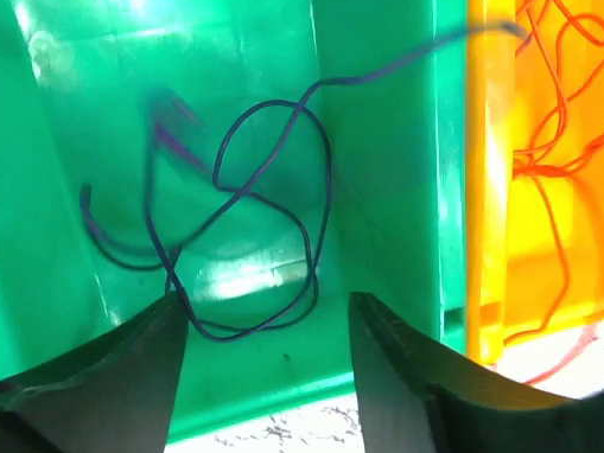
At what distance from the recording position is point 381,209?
5.84 inches

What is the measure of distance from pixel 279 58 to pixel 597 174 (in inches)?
5.92

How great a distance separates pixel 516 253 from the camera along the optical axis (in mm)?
219

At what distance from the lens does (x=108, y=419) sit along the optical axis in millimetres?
80

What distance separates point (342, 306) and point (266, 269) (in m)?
0.036

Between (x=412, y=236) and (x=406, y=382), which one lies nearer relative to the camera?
(x=406, y=382)

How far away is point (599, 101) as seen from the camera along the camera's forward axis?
0.668 feet

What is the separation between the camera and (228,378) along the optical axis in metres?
0.170

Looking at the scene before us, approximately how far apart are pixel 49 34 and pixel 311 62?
88 millimetres

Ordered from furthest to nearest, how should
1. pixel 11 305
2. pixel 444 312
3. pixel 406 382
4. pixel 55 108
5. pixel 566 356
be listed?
pixel 566 356, pixel 55 108, pixel 444 312, pixel 11 305, pixel 406 382

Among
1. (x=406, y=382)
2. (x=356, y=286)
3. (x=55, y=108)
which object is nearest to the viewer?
(x=406, y=382)

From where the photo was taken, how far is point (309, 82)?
17.6cm

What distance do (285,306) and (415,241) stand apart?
8.4 cm

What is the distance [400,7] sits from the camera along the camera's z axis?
115mm

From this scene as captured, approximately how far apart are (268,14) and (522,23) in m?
0.104

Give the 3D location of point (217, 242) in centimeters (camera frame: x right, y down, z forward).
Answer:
(-3.3, 0.6, 18.4)

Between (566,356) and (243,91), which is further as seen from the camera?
(566,356)

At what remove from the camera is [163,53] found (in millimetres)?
160

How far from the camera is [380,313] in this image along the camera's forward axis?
11.8cm

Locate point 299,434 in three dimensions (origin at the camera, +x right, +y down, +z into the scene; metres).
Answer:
(-0.001, 0.103, 0.226)

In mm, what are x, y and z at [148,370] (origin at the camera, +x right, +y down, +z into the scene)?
(-34, 32, 102)

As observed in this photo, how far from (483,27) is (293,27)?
3.16 inches

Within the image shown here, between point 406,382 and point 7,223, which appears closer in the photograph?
point 406,382
